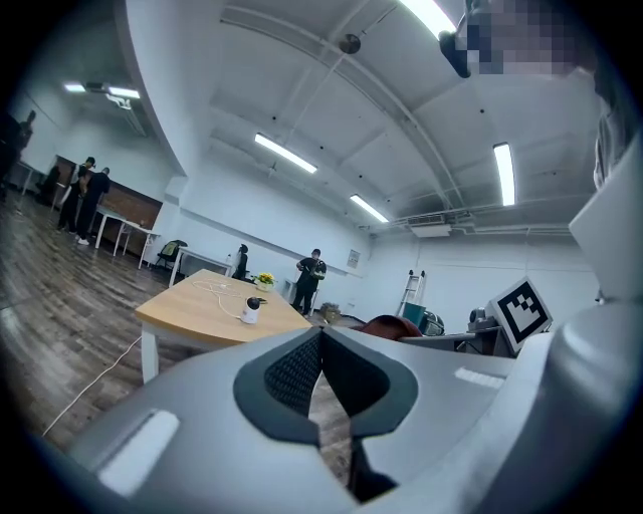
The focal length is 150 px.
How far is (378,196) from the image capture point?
3557mm

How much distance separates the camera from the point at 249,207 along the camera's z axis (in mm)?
3341

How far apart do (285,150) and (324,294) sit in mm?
3740

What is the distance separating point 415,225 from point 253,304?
3778 mm

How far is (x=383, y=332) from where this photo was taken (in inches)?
7.21

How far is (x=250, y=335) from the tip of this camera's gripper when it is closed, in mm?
536

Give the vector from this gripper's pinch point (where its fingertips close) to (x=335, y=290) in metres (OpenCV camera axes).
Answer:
(0.454, 1.082, 4.484)

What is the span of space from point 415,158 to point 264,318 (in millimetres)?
3250

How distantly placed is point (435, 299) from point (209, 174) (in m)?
5.992

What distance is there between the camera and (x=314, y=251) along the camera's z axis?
363.5 cm

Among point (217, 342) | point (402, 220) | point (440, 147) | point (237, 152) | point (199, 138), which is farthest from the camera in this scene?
point (402, 220)

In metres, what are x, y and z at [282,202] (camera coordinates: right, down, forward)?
(-0.956, -1.331, 3.724)

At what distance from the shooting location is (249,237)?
11.335 feet

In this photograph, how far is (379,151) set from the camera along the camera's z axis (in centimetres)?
237.5

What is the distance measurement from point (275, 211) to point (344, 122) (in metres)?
2.469

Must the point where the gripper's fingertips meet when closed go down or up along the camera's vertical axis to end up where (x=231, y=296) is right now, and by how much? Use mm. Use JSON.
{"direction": "down", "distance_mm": 218}

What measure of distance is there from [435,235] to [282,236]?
3.866 meters

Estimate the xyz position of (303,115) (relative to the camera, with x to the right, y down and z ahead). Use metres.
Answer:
(-0.275, -2.359, 2.050)

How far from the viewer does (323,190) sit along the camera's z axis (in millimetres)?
3803

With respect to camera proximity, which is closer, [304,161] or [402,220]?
[304,161]

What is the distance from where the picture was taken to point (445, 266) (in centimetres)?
304.0

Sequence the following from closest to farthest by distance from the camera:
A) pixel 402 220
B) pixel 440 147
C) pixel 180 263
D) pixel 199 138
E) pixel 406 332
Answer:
pixel 406 332 < pixel 440 147 < pixel 199 138 < pixel 180 263 < pixel 402 220

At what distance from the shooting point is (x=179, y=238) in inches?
104.08

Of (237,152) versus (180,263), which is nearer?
(180,263)

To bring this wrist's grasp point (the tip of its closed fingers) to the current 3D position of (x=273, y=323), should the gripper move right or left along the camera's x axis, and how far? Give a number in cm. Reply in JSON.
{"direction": "left", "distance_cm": 23.8}

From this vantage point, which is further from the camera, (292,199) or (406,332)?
(292,199)

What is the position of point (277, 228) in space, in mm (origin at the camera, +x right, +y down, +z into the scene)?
(-1061, -645, 3702)
